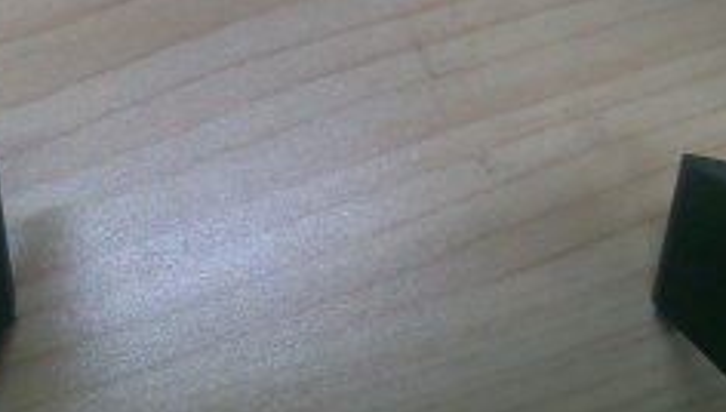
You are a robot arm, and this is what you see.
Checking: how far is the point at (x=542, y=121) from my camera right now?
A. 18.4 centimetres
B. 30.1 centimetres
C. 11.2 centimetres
C
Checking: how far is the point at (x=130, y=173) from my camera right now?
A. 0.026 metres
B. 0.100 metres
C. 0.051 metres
B
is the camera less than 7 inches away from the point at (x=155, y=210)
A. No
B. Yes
B
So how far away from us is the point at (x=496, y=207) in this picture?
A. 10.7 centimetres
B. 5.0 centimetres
A
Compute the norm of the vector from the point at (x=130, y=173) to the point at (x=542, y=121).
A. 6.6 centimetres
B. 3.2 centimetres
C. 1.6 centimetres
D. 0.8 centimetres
A
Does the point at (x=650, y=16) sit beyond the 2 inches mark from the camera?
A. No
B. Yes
B
